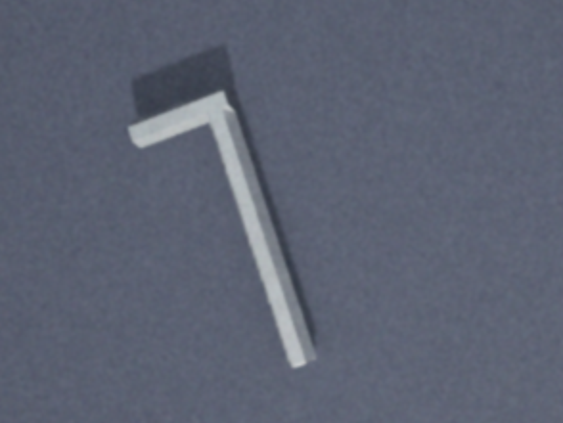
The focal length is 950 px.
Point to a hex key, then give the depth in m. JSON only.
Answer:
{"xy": [246, 198], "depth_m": 0.230}

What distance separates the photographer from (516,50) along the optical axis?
21.2cm

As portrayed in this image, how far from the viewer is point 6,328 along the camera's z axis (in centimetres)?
26.3

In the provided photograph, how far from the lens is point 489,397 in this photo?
221 millimetres

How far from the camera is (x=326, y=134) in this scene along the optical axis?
9.01 inches

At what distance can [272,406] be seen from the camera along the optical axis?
239 mm

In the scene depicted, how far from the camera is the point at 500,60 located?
0.213 meters
